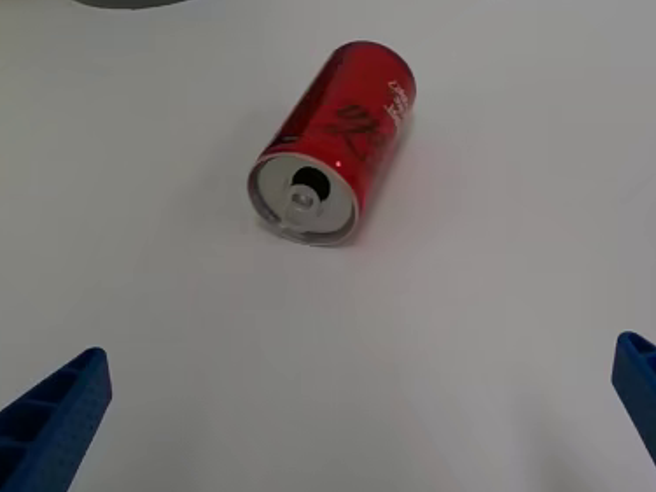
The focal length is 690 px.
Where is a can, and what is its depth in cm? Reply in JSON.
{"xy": [336, 140], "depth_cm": 29.9}
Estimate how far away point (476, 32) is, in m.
0.470
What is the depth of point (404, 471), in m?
0.231
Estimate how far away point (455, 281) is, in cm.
29.7
